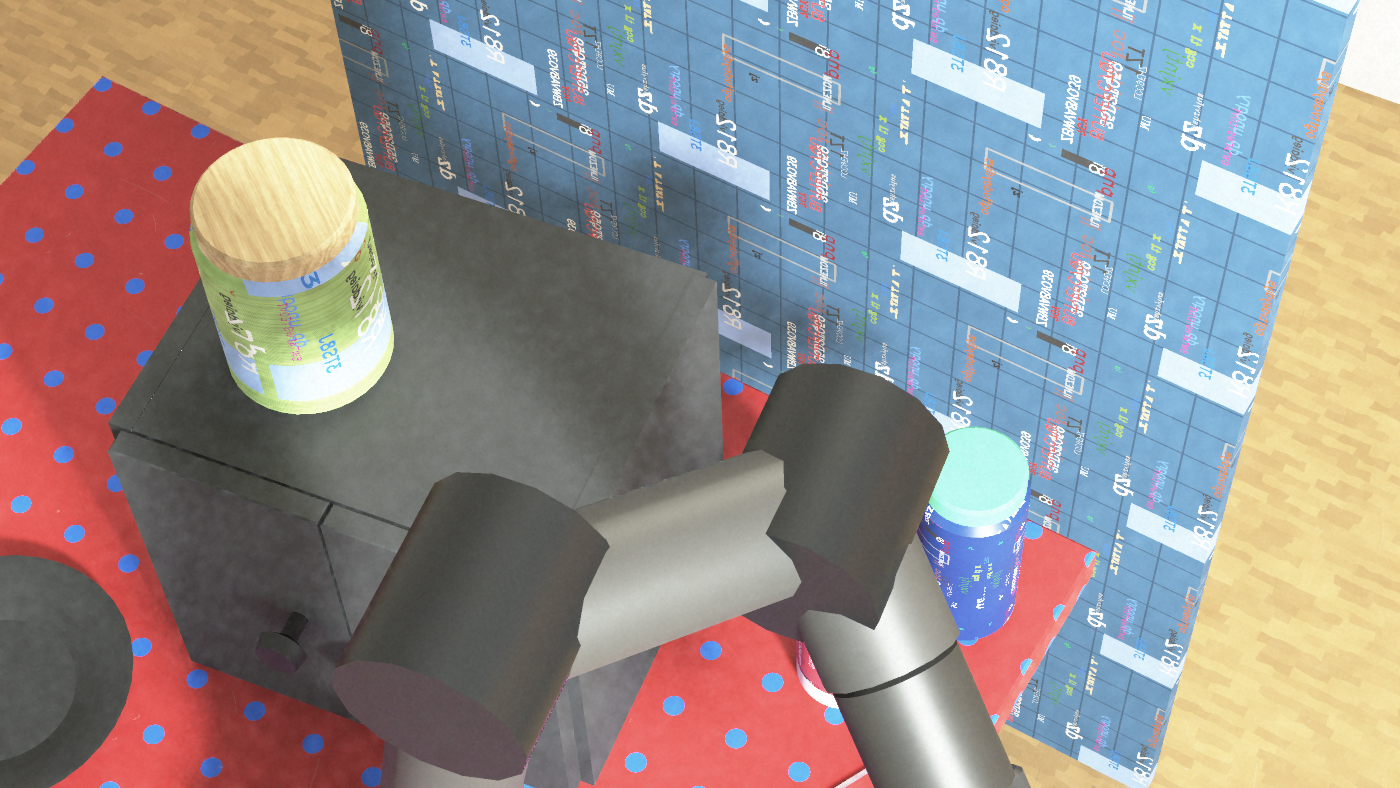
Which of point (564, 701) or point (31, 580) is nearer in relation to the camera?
point (564, 701)

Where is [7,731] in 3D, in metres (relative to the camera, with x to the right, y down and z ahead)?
(-0.391, 0.191, 1.477)

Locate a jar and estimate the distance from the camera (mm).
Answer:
(291, 275), 1227 mm

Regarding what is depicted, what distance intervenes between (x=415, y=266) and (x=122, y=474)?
0.608ft

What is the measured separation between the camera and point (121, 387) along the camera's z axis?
63.44 inches

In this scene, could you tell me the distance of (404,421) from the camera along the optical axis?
1319mm

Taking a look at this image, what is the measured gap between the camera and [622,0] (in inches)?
70.70

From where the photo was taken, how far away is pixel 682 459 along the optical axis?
141.1 centimetres

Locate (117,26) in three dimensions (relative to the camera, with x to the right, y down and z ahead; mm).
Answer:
(-623, -393, 2796)

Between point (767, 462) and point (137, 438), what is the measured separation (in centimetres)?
42.7

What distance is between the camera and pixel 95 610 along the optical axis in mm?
1507

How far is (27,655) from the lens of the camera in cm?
150.4

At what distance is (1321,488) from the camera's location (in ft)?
7.978

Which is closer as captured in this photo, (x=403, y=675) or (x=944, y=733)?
(x=403, y=675)

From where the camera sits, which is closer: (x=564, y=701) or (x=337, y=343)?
(x=337, y=343)

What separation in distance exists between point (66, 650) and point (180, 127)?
1.289ft

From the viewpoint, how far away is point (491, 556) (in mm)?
943

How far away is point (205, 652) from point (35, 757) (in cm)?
10.9
